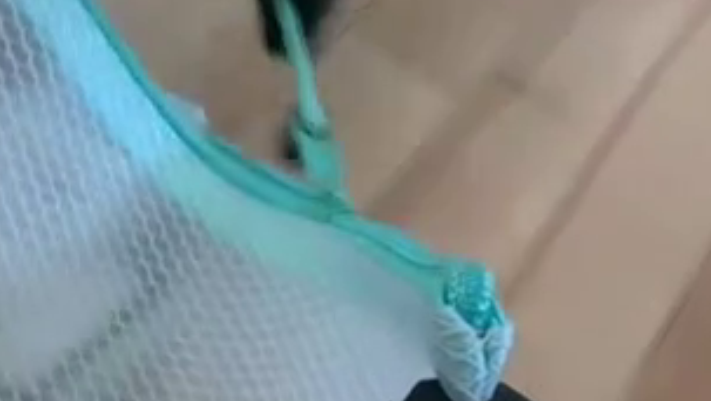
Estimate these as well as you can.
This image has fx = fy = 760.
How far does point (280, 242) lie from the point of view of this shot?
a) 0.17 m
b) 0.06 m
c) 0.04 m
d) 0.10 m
a)
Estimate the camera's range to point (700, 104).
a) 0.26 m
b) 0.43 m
a)
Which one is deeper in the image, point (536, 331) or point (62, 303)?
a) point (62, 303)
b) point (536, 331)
b)
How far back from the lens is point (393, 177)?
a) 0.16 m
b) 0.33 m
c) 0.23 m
c)
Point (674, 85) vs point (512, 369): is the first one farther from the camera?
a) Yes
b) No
a)
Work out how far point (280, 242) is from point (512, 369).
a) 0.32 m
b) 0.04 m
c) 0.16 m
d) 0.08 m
d)
